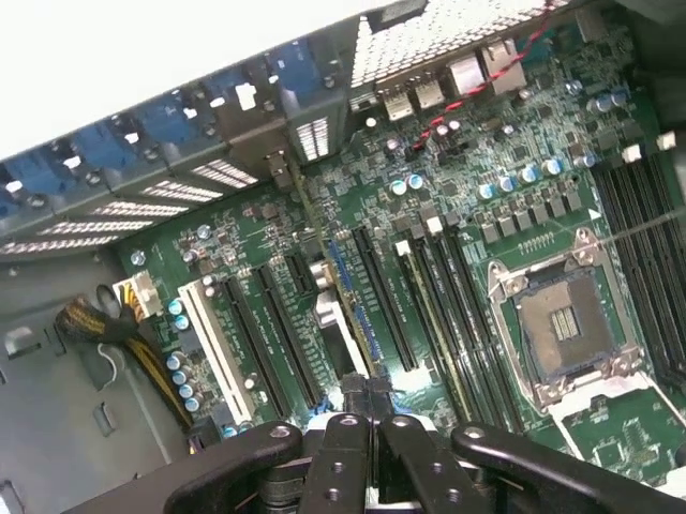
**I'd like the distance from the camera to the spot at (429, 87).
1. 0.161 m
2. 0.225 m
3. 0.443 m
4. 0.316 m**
2

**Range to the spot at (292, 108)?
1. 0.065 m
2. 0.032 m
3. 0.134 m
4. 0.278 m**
3

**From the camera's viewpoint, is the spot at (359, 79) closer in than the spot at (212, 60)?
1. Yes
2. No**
2

